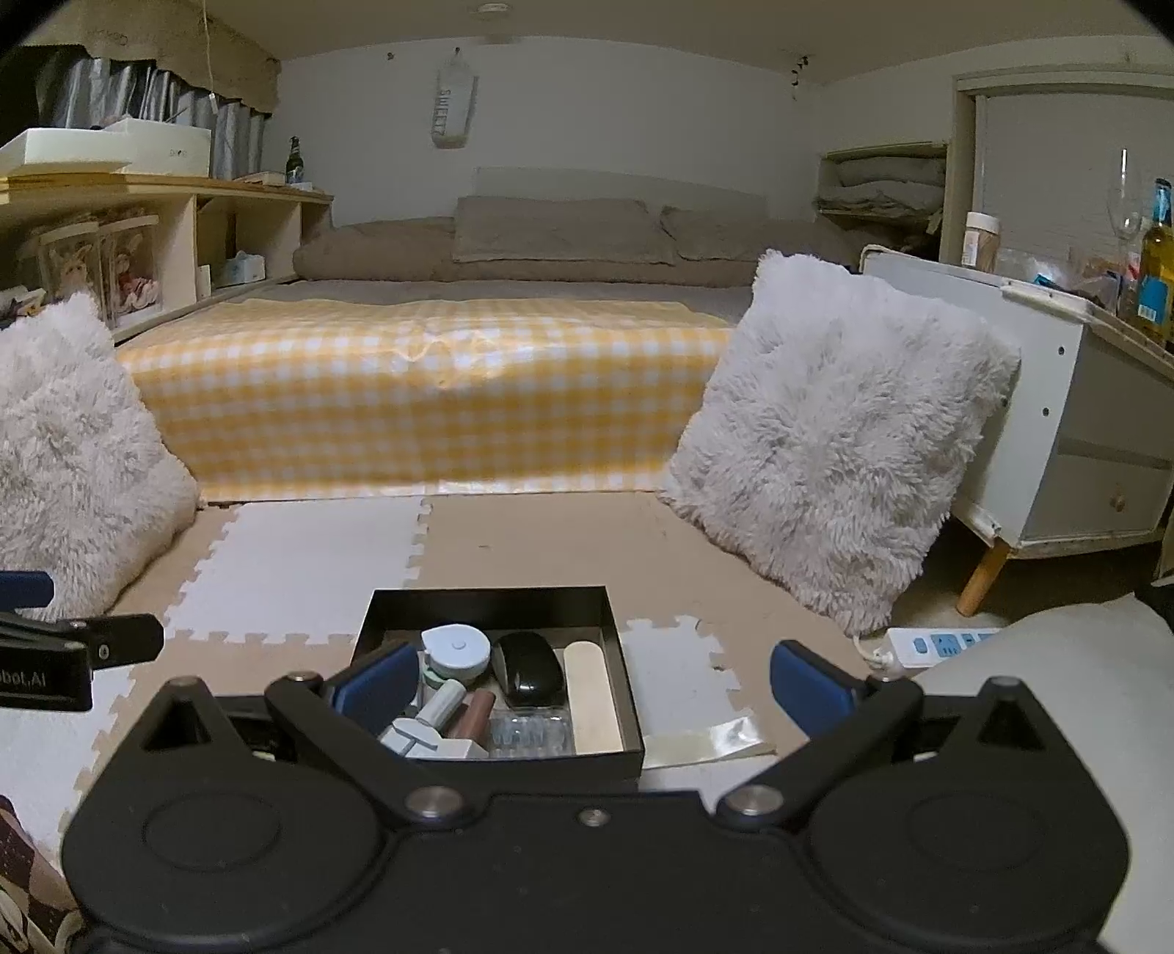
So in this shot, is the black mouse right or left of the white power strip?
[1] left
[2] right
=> 1
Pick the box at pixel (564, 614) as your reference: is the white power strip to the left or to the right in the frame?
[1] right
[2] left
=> 1
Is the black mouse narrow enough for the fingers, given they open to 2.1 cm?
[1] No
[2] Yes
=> 1
